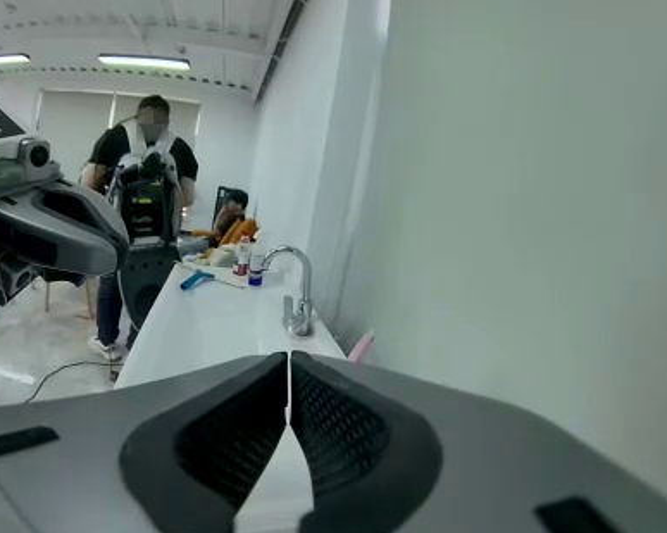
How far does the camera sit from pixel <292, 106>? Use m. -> Close to 1.500 meters.
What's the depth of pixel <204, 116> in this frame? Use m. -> It's 3.594 meters away.
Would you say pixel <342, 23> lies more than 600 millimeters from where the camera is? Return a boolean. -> true
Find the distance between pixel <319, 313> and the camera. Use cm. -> That's 115.1 centimeters.
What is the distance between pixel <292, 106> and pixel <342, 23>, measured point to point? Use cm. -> 77.3 centimeters or so.
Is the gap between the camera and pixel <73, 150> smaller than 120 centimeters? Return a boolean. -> false
